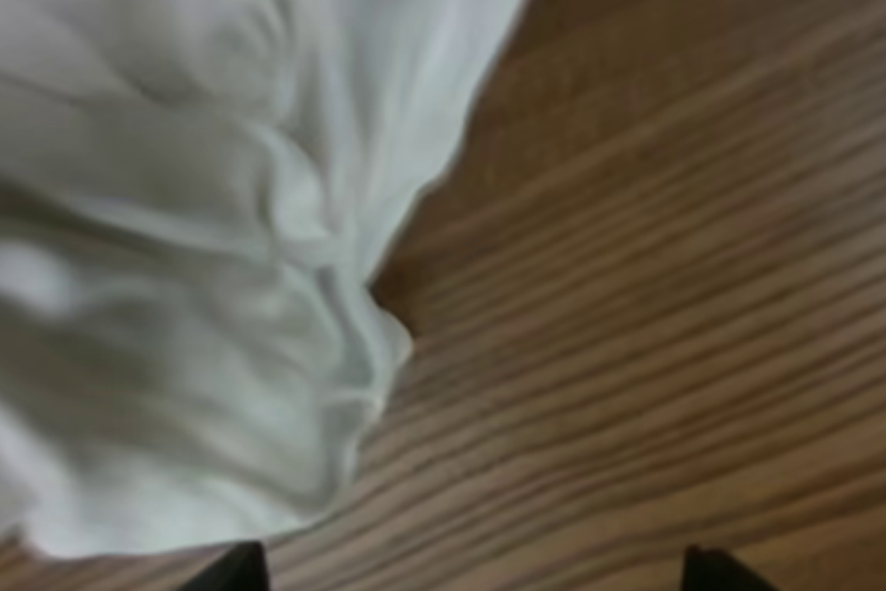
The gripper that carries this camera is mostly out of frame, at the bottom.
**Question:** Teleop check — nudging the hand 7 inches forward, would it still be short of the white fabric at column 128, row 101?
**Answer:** Nope.

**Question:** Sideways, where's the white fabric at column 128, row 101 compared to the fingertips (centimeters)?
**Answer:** Close to 8.6 centimeters to the left.

